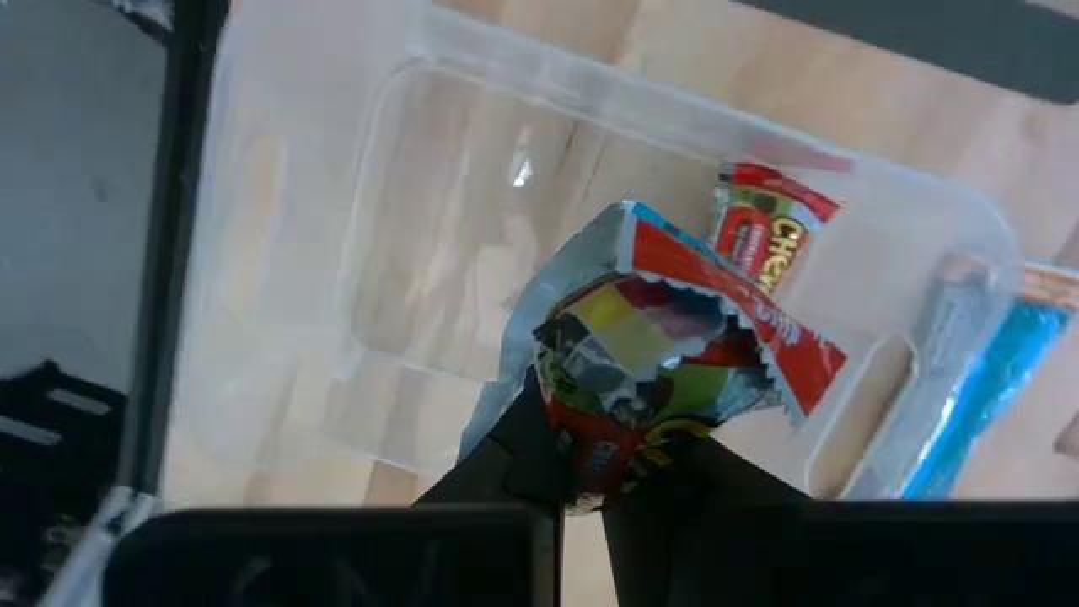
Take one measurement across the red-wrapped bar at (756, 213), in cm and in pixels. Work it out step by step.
True span ≈ 3.4 cm
Opposite edges: (719, 185), (801, 247)
Apparent span = sqrt((801 - 719)^2 + (247 - 185)^2) = 103 px
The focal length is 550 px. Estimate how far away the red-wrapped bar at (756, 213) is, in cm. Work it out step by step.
Depth = focal length * true span / apparent span = 550 * 3.4 / 103 = 18.2 cm
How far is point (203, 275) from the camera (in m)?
0.230
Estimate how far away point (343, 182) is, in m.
0.215
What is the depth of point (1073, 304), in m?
0.197
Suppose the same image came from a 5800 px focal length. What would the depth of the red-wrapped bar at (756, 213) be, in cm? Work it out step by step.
Depth = focal length * true span / apparent span = 5800 * 3.4 / 103 = 191.5 cm
